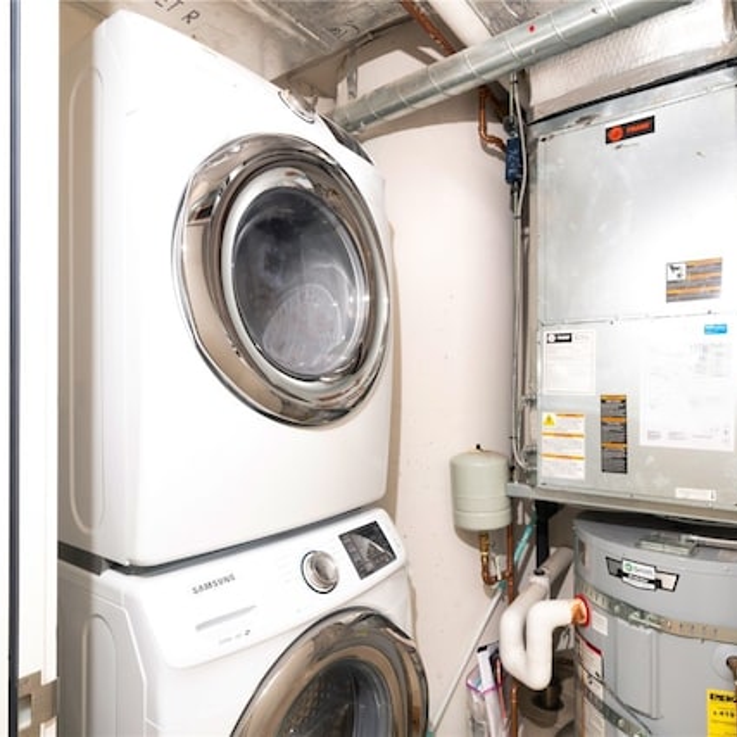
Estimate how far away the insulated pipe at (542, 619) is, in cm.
122.7
